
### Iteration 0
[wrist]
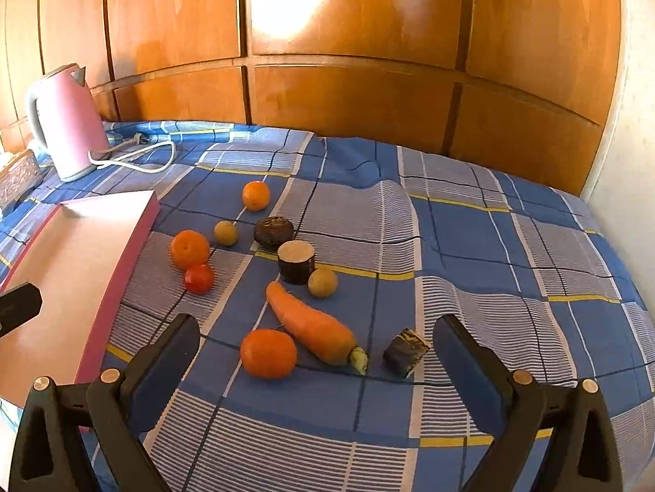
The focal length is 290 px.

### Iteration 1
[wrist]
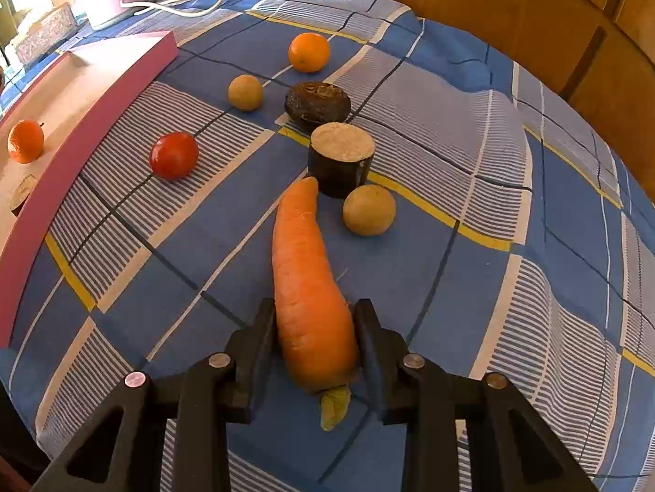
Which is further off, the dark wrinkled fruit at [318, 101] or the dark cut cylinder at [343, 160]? dark wrinkled fruit

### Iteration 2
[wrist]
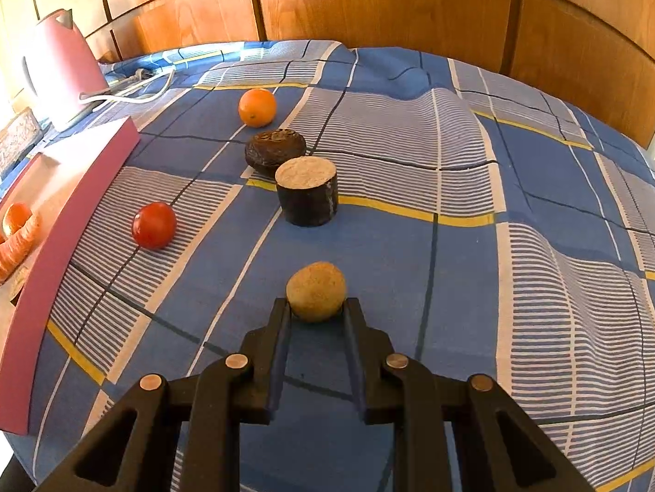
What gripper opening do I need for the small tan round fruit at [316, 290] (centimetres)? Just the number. 2.6

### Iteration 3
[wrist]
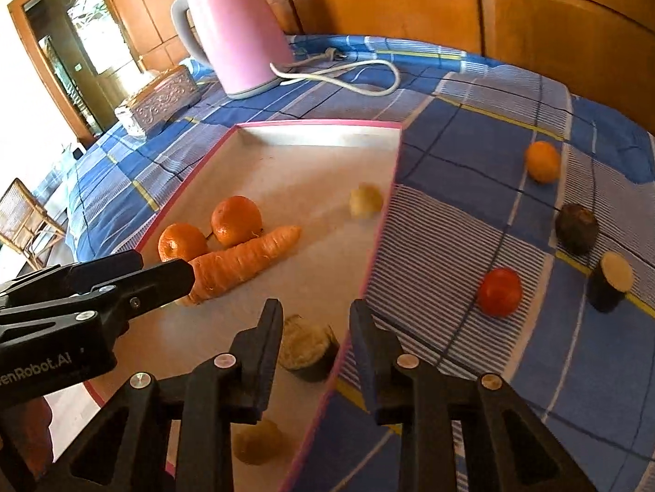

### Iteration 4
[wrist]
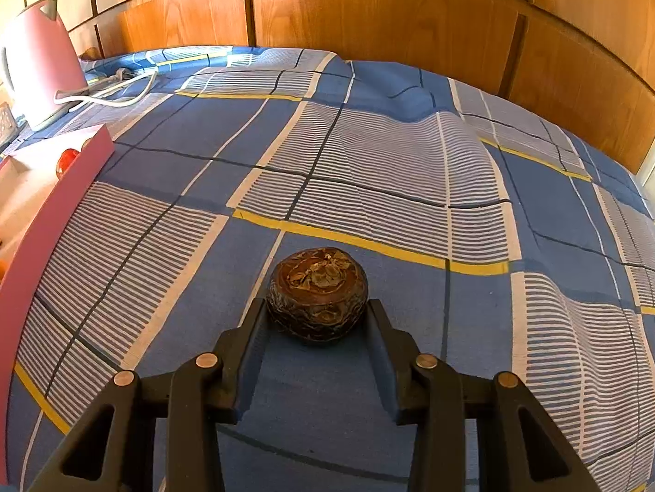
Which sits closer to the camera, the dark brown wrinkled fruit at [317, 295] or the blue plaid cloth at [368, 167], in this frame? dark brown wrinkled fruit
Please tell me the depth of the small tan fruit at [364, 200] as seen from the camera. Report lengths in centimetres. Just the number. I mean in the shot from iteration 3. 20.7
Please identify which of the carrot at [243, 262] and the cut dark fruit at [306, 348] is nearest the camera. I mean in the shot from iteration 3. cut dark fruit
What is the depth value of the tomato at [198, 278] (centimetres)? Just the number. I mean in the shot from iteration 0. 24.0
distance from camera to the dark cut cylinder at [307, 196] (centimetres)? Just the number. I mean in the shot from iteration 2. 14.9
